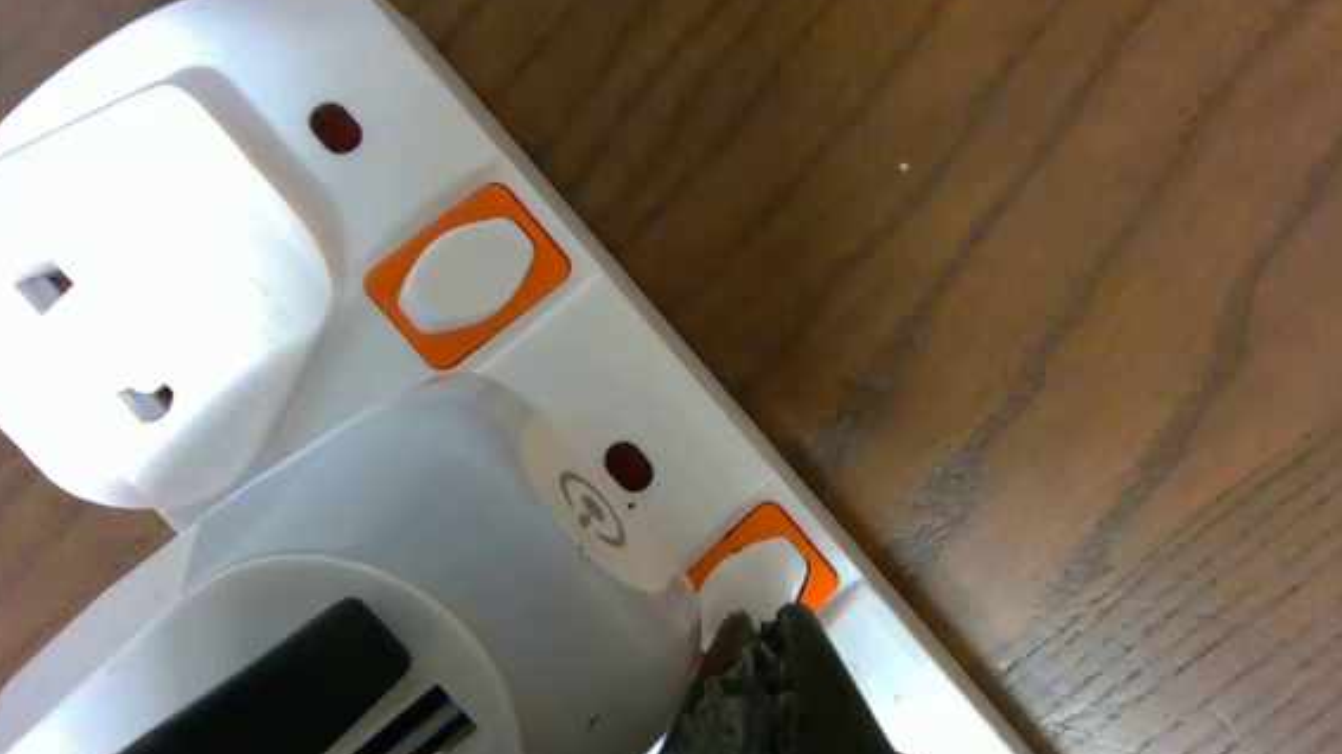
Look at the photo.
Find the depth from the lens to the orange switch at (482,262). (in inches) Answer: 3.8 inches
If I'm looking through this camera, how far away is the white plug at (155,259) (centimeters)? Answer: 9.1 centimeters
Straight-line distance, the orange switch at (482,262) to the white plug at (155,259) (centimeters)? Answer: 3.8 centimeters
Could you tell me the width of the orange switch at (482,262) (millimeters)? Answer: 22 millimeters
